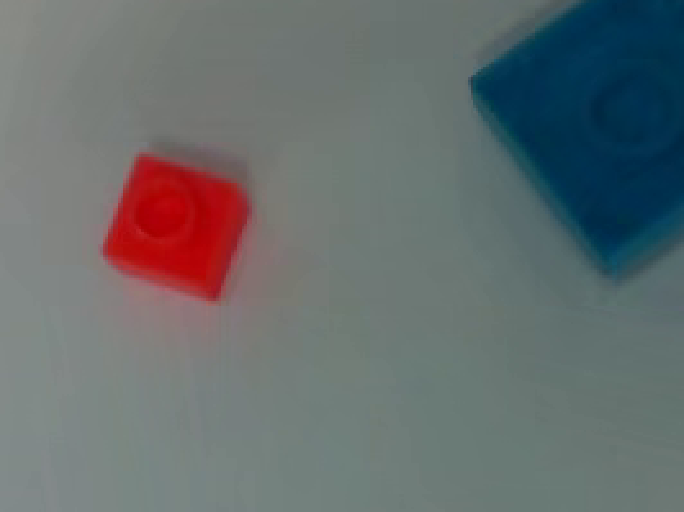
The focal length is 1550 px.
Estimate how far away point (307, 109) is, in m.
0.230
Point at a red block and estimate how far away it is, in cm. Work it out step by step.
Location: (178, 222)
Opposite edges: (118, 205), (234, 247)
Size in pixels = √((234 − 118)² + (247 − 205)²) = 123 px
True size ≈ 1.7 cm
Depth = focal length × true size / size in pixels = 1550 × 1.7 / 123 = 21.4 cm
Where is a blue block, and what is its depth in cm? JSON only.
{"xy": [636, 109], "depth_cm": 21.5}
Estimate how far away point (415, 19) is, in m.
0.230
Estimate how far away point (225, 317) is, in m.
0.226
